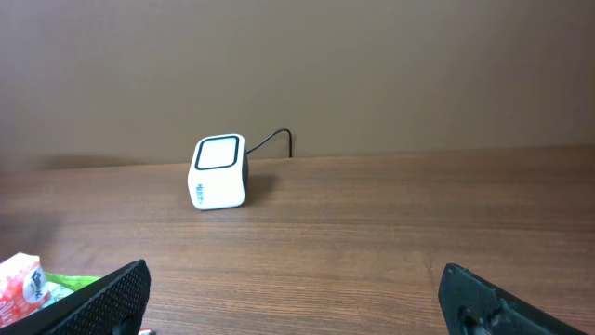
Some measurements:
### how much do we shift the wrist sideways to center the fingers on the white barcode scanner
left by 0.124 m

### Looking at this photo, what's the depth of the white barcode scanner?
0.480 m

